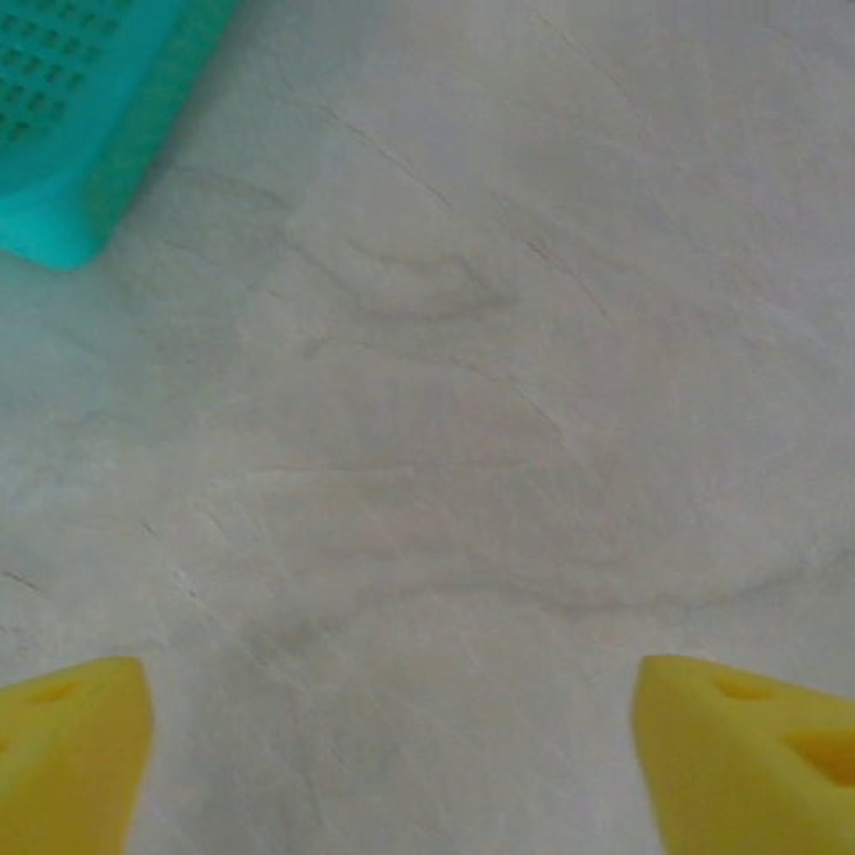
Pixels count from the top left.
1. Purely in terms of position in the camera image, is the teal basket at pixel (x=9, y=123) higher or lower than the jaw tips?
Higher.
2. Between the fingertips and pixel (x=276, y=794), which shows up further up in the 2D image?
The fingertips.
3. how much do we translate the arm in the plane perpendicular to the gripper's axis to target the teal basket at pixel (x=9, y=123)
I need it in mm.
146 mm left, 61 mm up.
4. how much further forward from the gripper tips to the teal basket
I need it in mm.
226 mm.
